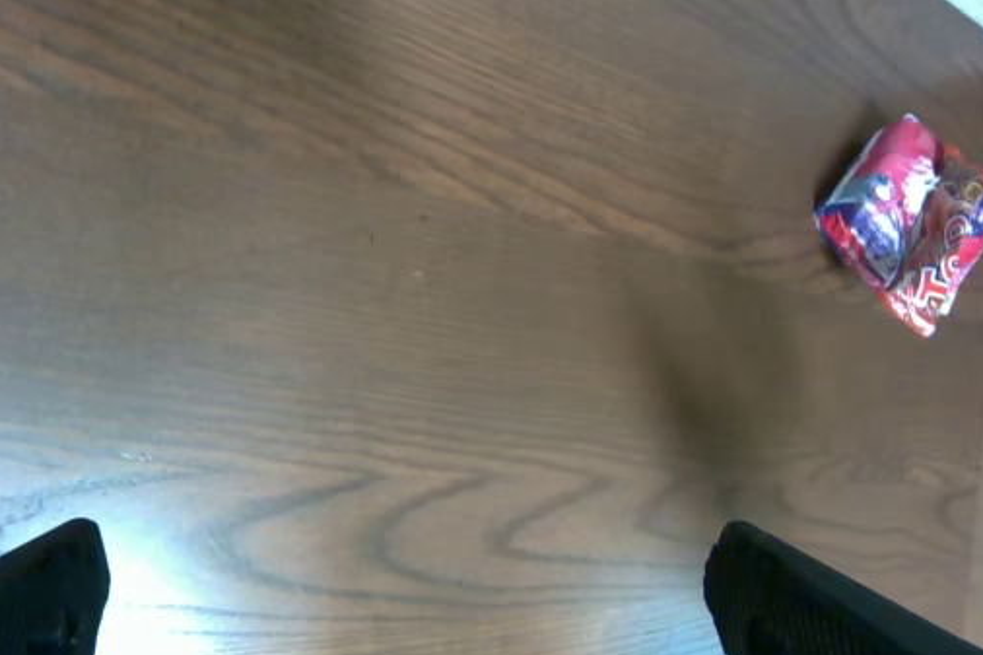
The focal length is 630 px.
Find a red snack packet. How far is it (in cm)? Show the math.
Position in the image: (908, 218)
Edge pixels: (867, 281), (962, 158)
Size in pixels = √((962 − 867)² + (281 − 158)²) = 155 px
Physical size ≈ 13.1 cm
Distance = focal length × physical size ÷ size in pixels = 630 × 13.1 ÷ 155 = 53.2 cm
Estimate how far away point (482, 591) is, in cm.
43.2
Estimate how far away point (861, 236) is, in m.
0.558
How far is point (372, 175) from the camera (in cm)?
38.0
